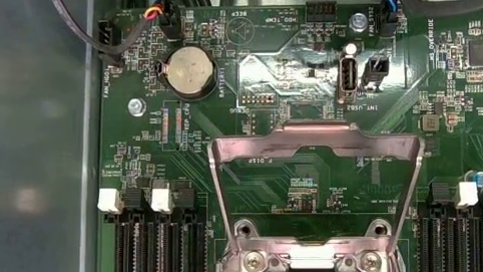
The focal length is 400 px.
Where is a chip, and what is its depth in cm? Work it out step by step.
Pixel: (482, 49)
Opposite edges: (482, 39), (482, 66)
Span in the image = 66 − 39 = 27 px
Physical span ≈ 1.2 cm
Depth = focal length × physical span ÷ span in the image = 400 × 1.2 ÷ 27 = 17.8 cm
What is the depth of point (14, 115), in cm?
12.2
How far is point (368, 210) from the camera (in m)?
0.164
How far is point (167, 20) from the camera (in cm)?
15.7
